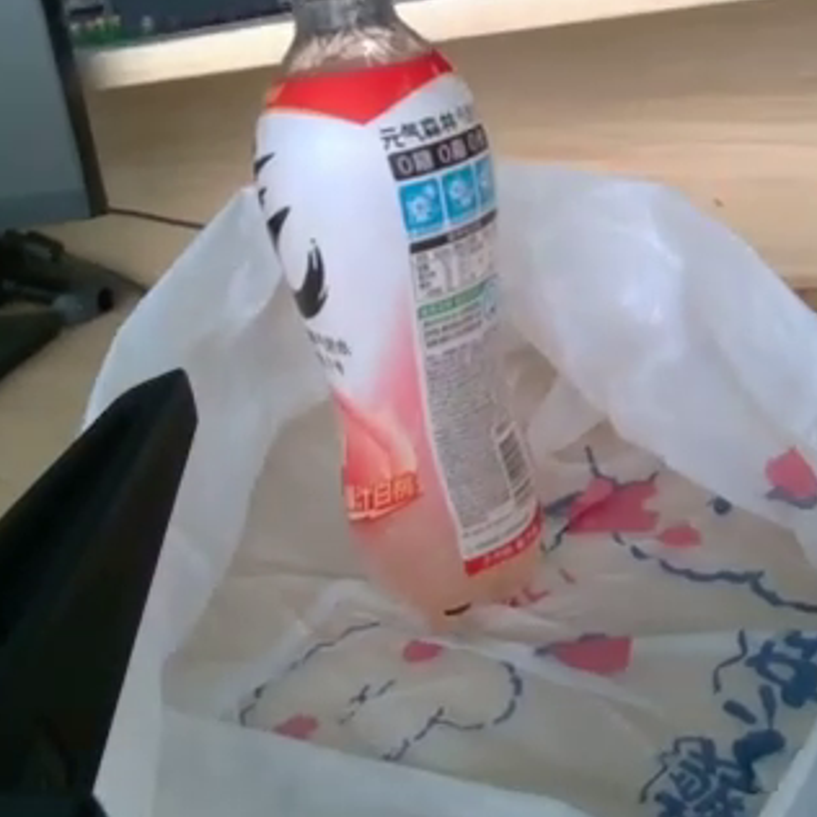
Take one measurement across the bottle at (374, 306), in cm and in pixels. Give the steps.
Actual size ≈ 5.4 cm
Opposite edges: (305, 326), (494, 273)
Size in the image = √((494 − 305)² + (326 − 273)²) = 196 px
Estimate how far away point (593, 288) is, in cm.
30.9
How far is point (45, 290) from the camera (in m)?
0.586
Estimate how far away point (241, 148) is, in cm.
51.0
